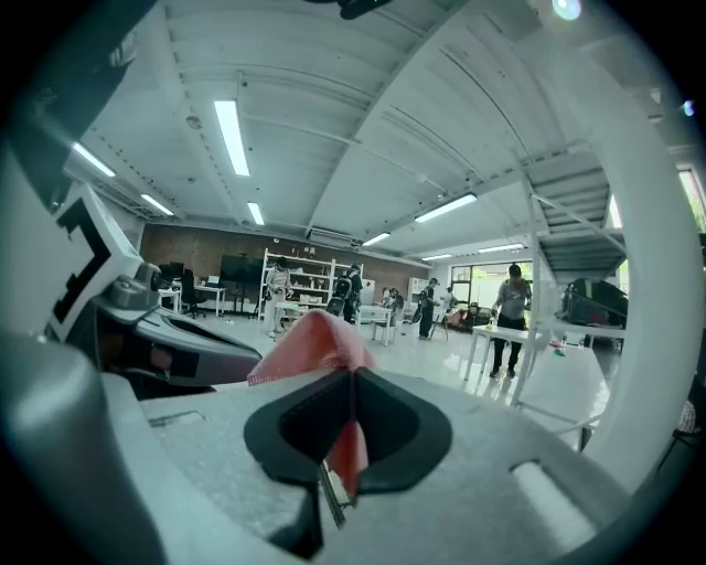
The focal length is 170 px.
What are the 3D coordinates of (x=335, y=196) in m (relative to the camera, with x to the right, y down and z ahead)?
(-0.379, -1.724, 3.036)

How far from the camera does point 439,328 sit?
501.5cm

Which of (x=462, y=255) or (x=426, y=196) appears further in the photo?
(x=462, y=255)

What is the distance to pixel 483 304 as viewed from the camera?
4.390 metres

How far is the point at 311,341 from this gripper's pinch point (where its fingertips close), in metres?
0.028

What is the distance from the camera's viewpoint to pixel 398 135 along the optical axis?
5.010 feet

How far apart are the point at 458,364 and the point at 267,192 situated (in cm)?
483.7

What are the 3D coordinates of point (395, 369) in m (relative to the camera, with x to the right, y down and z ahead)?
(0.601, 1.266, 2.284)

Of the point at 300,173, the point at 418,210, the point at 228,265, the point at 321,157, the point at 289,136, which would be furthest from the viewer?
the point at 228,265

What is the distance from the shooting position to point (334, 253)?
5101mm

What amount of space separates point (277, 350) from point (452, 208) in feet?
9.726

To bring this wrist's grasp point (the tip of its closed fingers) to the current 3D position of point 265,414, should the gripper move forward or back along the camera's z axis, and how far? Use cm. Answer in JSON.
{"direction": "back", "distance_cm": 5.6}

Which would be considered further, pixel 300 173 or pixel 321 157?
pixel 300 173

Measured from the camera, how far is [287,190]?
2.819 m

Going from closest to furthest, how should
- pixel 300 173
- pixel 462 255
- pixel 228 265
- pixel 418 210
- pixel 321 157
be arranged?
1. pixel 321 157
2. pixel 300 173
3. pixel 418 210
4. pixel 228 265
5. pixel 462 255

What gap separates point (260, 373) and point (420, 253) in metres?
5.537

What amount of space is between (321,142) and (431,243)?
4.105 metres

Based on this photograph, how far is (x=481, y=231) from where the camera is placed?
132.07 inches

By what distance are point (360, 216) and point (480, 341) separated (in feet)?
14.487

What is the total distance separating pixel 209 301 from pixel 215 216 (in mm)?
2456

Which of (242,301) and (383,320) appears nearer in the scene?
(383,320)

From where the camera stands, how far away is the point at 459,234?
378.9 centimetres

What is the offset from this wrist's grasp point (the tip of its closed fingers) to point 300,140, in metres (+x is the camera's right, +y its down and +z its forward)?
(-0.699, -1.915, 1.588)

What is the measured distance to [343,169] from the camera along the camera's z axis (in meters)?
2.247

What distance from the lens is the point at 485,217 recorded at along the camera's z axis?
279.5 centimetres

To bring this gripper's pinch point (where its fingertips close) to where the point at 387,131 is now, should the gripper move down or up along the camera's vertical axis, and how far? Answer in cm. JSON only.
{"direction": "up", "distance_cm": 181.7}

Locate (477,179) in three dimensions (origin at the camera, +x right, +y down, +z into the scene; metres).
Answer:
(1.825, -1.574, 1.905)
